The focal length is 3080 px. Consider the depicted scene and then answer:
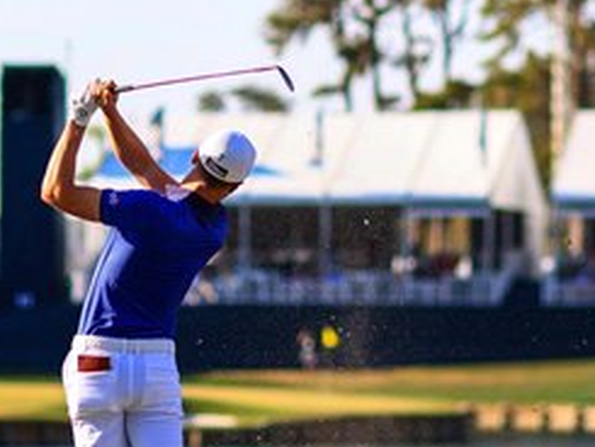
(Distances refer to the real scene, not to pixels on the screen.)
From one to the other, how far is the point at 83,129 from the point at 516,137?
65.4 m

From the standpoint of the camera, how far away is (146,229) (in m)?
11.1

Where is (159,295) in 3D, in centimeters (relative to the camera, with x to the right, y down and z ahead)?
(-50, 26, 1122)

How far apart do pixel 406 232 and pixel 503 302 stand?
385cm

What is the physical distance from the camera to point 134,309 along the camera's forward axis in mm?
11197

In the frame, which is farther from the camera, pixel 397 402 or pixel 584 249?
pixel 584 249

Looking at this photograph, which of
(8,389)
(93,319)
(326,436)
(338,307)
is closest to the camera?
(93,319)

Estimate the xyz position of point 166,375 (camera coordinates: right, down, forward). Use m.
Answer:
(-0.48, 0.55, 11.19)

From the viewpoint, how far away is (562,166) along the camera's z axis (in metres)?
74.8

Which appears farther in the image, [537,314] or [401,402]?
[537,314]

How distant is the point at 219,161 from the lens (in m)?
11.1

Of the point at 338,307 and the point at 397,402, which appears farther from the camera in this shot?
the point at 338,307

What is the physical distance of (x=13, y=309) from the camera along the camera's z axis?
69.4 meters

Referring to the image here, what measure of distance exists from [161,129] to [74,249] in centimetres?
428

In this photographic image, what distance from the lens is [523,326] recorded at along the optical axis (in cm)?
6789

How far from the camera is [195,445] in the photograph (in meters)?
44.1

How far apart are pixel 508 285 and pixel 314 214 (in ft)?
18.8

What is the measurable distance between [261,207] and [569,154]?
7617mm

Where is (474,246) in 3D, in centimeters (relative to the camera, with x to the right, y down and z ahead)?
(447, 58, 7812)

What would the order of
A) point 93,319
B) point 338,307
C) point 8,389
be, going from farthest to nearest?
point 338,307 → point 8,389 → point 93,319

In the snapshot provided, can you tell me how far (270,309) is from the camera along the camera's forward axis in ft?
217

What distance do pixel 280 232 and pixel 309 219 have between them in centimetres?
124

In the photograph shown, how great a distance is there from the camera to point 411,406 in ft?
176
